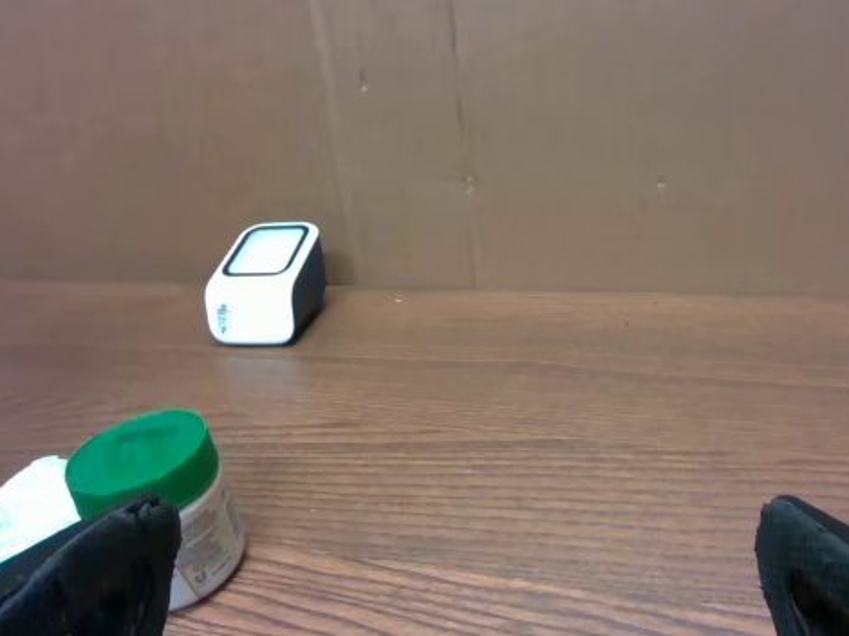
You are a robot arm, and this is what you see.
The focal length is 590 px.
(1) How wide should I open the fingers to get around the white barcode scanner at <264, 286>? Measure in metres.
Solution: 0.111 metres
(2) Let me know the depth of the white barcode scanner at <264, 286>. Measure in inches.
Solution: 21.6 inches
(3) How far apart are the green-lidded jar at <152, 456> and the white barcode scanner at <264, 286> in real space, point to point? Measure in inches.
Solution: 11.1 inches
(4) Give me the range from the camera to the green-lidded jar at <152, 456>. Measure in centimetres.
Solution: 28.6 centimetres
